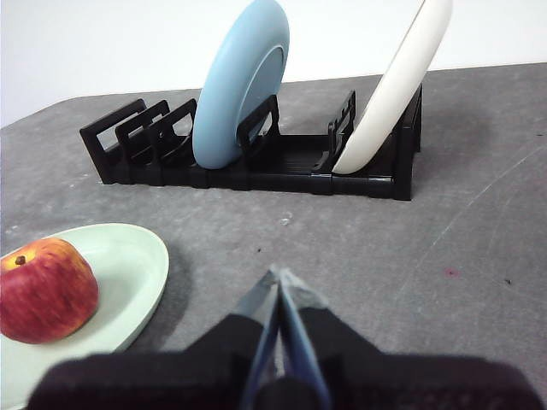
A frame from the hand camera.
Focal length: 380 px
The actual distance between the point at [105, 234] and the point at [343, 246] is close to 229 millimetres.
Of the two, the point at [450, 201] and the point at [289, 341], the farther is the point at [450, 201].
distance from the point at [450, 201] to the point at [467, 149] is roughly 107 millimetres
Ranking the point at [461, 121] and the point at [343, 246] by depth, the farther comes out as the point at [461, 121].
